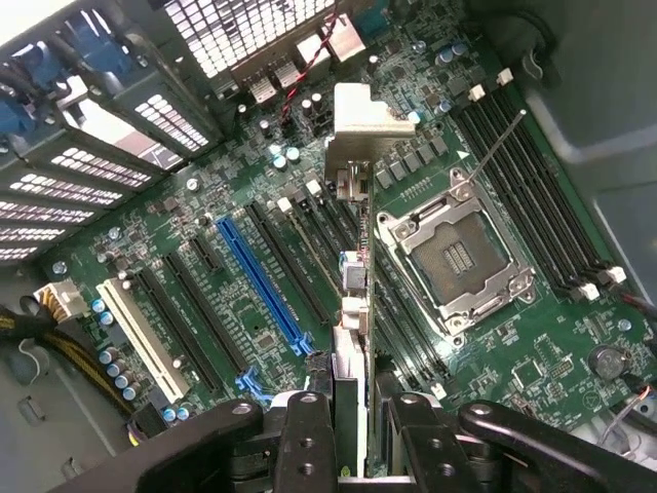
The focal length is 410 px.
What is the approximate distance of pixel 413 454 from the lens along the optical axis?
0.081 m

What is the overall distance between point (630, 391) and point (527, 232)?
132mm

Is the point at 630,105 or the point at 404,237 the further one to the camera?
the point at 404,237

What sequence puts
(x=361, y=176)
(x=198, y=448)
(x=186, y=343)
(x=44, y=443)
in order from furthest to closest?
(x=186, y=343), (x=44, y=443), (x=361, y=176), (x=198, y=448)

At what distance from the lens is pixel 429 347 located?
262 millimetres

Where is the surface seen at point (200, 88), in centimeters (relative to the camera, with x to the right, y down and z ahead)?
(-6.9, -8.9, 22.0)

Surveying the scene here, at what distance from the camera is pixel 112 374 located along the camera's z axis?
9.87 inches

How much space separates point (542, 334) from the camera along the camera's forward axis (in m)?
0.268

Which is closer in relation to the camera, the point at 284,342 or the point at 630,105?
the point at 630,105

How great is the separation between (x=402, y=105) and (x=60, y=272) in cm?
24.3

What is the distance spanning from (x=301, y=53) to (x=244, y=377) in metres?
0.194

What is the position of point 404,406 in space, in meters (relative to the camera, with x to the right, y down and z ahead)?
(0.021, 0.041, 0.108)

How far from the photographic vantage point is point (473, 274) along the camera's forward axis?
0.262m

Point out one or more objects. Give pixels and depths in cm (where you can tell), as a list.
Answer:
- gpu [351,299]
- CPU socket [453,253]: 26.2 cm
- bent metal bracket [363,119]
- motherboard [205,217]: 25.5 cm

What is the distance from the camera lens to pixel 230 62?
0.215m

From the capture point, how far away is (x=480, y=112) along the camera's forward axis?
0.842ft

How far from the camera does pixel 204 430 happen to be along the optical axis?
0.091m

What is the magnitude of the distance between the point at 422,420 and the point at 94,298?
0.766 feet
